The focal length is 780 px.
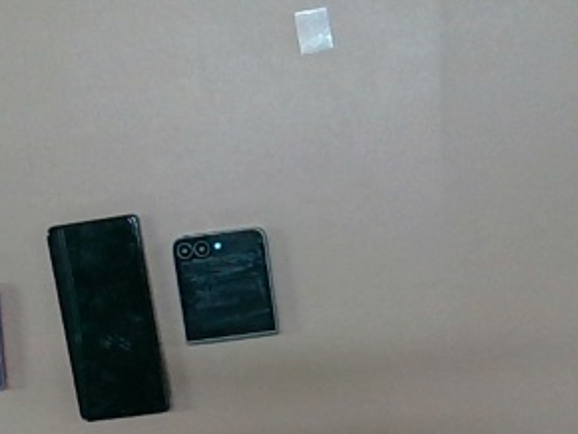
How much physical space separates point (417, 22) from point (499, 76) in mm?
72

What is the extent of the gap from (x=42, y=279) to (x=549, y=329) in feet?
1.309

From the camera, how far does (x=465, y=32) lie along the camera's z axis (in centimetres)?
58.6

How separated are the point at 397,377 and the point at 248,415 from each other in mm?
123

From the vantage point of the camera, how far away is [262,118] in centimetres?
59.3

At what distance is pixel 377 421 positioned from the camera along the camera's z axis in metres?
0.602

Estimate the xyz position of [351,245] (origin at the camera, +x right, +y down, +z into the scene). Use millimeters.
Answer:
(48, 24, 597)

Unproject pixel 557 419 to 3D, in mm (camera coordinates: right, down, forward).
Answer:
(213, 161, 598)

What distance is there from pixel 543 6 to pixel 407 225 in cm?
18.5

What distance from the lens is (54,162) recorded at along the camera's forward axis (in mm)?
601

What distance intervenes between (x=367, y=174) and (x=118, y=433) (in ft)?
0.939

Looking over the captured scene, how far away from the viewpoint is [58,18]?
59.4 centimetres

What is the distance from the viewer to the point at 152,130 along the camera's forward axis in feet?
1.960

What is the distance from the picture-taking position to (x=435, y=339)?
598mm

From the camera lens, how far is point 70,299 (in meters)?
0.598

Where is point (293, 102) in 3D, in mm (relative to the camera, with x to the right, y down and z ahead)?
(4, -84, 592)

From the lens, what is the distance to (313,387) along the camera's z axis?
0.603 m

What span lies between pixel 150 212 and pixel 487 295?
0.268 metres
